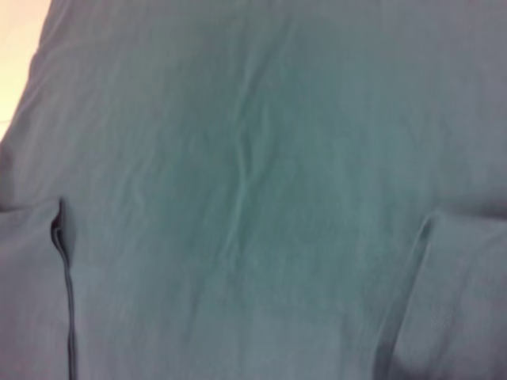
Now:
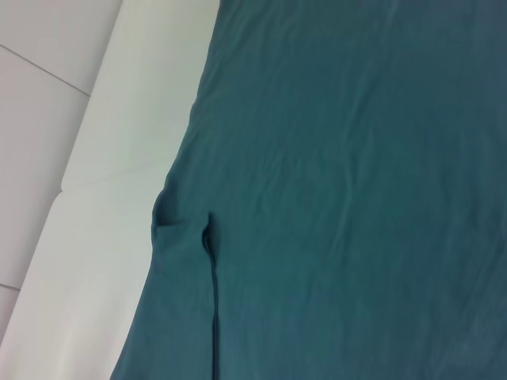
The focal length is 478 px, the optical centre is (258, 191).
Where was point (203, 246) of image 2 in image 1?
[53, 241]
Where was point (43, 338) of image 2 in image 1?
out of view
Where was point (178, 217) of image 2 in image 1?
[15, 201]
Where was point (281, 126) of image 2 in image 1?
[155, 95]
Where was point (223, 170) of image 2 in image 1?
[77, 144]
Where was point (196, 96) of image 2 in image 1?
[38, 45]
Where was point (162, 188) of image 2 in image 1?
out of view
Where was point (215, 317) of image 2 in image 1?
[71, 332]
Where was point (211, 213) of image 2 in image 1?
[62, 199]
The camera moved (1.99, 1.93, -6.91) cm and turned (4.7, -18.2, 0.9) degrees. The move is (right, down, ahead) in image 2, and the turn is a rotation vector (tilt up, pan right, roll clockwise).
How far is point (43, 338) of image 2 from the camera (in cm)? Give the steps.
Match in image 1: out of view, so can't triangulate
Estimated depth ≈ 66.5 cm
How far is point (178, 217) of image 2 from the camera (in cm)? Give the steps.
Match in image 1: (15, 201)
Lens distortion: small
Corrected for the turn = (15, 201) rotated by (-4.7, 18.2, -0.9) degrees = (184, 240)
Shift in y = 240 − 217 = 23 px
Pixels from centre = 240 − 191 = 49 px
Depth = (focal length × move down − pixels from centre × move ahead) ÷ shift = (478 × 1.93 − 49 × (-6.91)) ÷ 23 = (922.54 − (-338.59)) ÷ 23 = 1261.13 ÷ 23 = 54.8 cm
